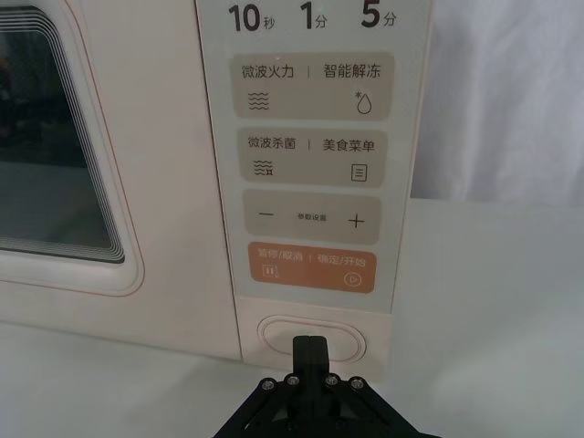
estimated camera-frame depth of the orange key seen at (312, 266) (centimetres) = 17
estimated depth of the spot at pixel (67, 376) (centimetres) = 22
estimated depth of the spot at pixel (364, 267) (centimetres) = 16
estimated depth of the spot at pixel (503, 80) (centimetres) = 42
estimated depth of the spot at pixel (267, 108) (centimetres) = 14
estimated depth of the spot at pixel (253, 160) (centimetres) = 15
